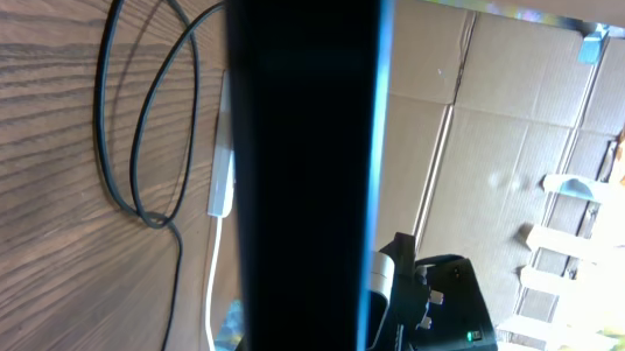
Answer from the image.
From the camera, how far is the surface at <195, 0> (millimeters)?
355
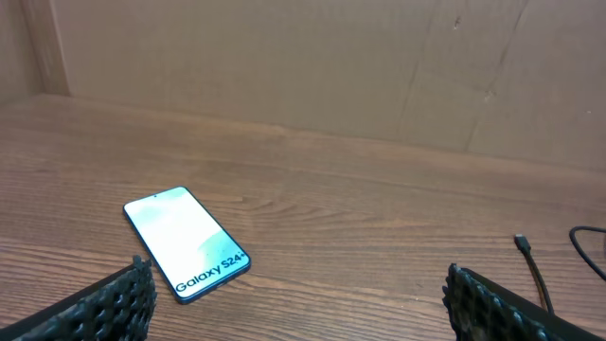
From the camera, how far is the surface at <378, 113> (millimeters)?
603
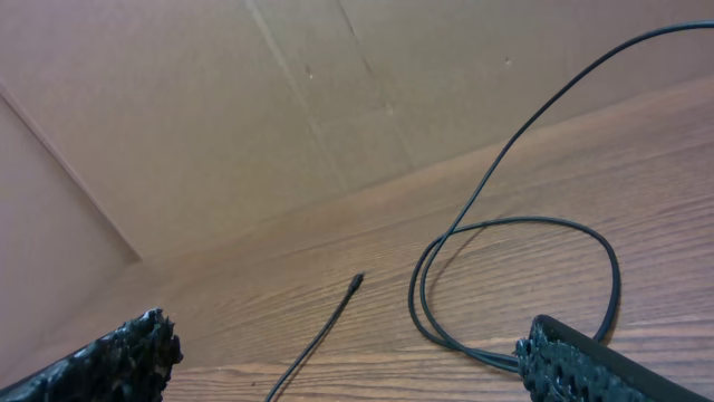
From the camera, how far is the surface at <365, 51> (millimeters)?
576
